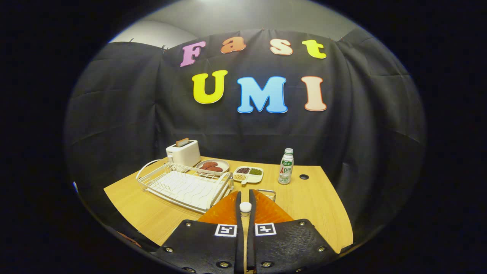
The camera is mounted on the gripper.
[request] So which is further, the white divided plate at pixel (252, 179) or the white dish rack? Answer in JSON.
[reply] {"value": "white divided plate"}
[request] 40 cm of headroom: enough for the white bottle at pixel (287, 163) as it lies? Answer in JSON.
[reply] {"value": true}
